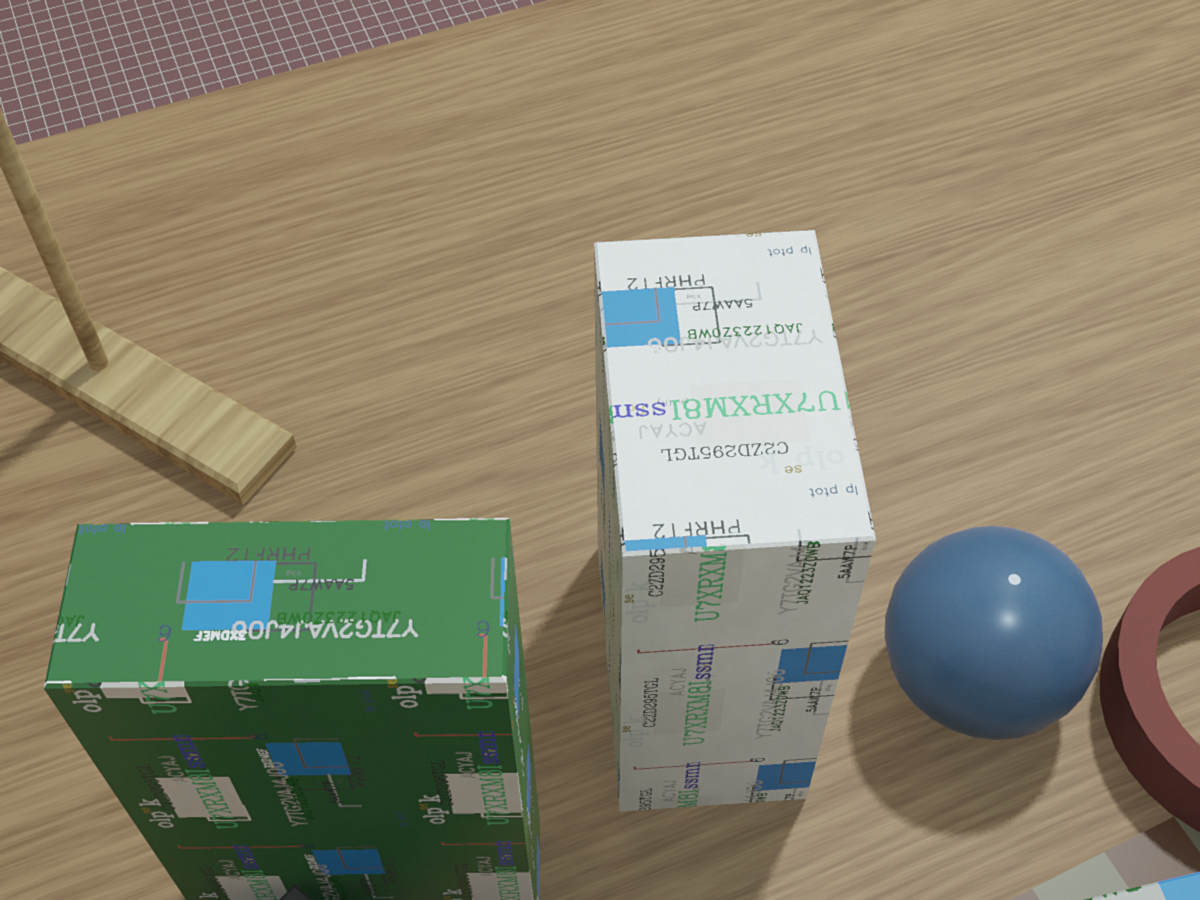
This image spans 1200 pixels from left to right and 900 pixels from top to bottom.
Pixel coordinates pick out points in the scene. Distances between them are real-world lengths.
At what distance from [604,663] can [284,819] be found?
165 millimetres

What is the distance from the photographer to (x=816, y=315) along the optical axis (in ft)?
1.336

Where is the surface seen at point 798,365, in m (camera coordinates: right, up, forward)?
(0.050, 0.021, 0.398)

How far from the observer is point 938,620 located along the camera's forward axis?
0.473m

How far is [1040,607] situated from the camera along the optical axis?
0.467m

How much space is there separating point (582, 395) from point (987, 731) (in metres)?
0.198

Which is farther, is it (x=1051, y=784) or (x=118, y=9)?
(x=118, y=9)

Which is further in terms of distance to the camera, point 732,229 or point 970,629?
point 732,229

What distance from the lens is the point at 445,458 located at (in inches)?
22.69

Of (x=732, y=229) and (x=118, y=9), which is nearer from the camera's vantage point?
(x=732, y=229)

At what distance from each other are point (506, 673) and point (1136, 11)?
52.5 centimetres

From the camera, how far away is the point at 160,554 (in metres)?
0.341

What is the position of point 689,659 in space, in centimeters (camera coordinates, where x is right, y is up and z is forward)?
(2.3, -5.5, 41.4)

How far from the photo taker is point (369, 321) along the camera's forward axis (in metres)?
0.613

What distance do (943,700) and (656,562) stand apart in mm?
148

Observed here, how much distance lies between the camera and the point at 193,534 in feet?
1.129

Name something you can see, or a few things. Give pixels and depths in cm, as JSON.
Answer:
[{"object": "box", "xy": [723, 514], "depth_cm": 37.3}]

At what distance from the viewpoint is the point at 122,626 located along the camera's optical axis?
1.087 feet
